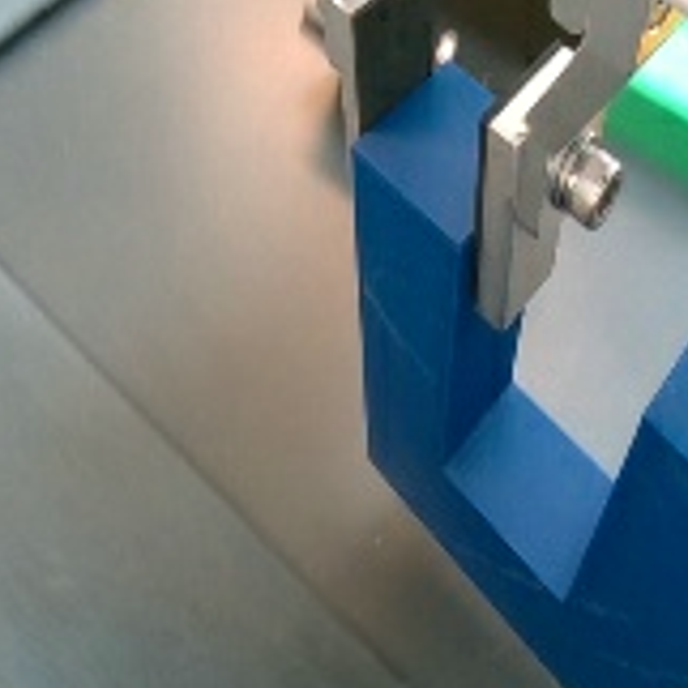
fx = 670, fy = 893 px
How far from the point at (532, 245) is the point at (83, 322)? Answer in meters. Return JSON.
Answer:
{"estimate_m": 0.223}
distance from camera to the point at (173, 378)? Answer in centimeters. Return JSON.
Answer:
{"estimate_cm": 27.9}
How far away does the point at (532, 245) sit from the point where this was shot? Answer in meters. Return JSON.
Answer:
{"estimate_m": 0.126}
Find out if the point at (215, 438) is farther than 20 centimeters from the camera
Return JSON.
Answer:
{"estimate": true}
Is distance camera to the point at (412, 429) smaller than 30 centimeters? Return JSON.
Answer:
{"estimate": true}
